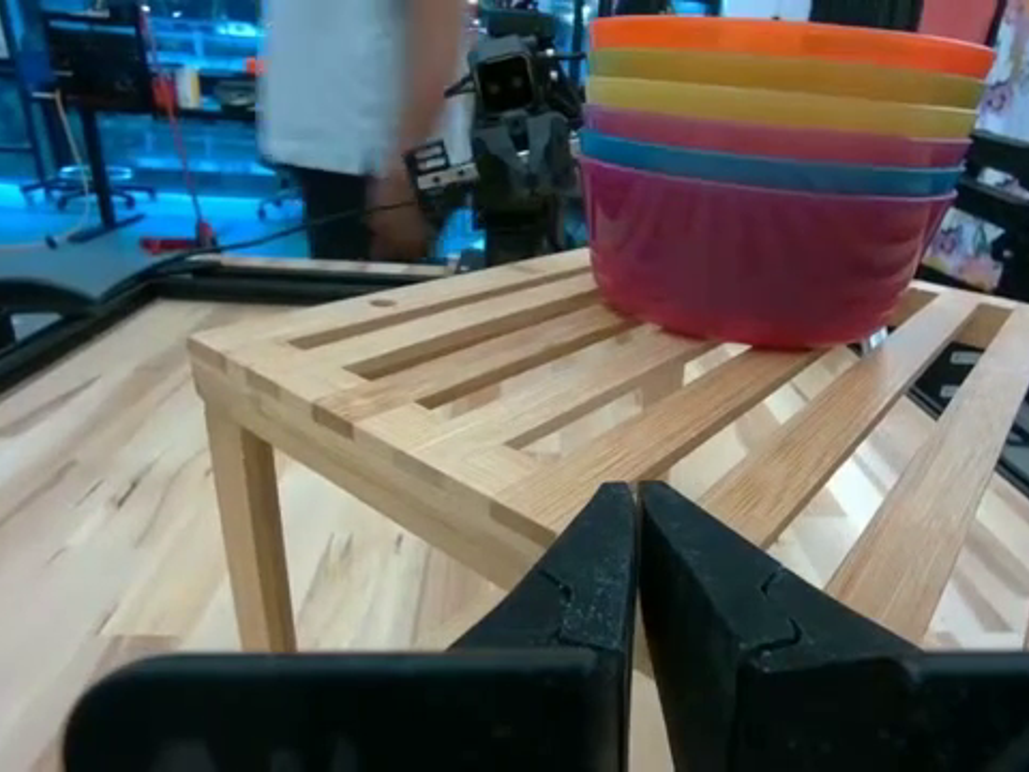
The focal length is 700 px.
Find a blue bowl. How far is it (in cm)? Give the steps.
Location: (719, 168)
Edges: (582, 150), (953, 187)
Size in pixels = sqrt((953 - 582)^2 + (187 - 150)^2) = 373 px
Real size: about 10.3 cm
Distance from the camera = focal length * real size / size in pixels = 700 * 10.3 / 373 = 19.3 cm
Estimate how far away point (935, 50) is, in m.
0.16
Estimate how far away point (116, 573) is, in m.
0.35
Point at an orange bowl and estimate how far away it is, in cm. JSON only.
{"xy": [689, 33], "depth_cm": 17.7}
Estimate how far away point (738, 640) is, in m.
0.06
